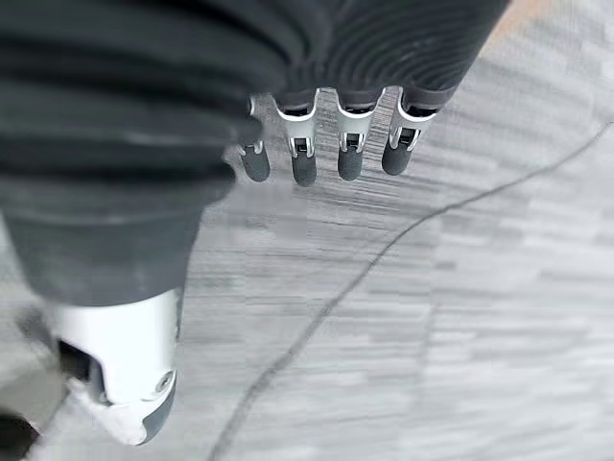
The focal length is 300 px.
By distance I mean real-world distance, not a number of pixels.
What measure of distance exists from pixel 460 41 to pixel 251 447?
0.833m

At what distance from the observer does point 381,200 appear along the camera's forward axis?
2.259 ft

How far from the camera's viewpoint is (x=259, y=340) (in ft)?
2.193

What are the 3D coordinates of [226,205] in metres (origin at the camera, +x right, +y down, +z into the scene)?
(-0.128, -0.079, 0.601)

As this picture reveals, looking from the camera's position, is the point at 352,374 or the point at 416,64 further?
the point at 352,374

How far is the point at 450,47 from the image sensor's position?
0.071 meters

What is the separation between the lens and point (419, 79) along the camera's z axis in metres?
0.084

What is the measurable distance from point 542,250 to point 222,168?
1.065 meters

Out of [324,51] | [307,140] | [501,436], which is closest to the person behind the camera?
[324,51]

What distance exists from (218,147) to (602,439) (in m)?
1.749

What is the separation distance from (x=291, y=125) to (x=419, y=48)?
3.34 inches

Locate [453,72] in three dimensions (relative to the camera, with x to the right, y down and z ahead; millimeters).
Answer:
(45, -47, 84)

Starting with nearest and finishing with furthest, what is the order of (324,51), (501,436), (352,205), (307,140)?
(324,51)
(307,140)
(352,205)
(501,436)

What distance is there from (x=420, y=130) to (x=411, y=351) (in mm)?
760

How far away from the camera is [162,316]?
0.219 ft

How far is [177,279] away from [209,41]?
47 millimetres

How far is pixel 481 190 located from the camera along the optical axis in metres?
0.760

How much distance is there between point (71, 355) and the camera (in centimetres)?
6.3

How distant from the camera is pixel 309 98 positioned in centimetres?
12.6

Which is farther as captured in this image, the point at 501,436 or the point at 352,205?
the point at 501,436

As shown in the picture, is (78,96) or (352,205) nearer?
(78,96)

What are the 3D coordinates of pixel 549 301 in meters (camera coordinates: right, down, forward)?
(0.758, 0.165, 0.892)

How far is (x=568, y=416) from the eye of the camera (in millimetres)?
1014
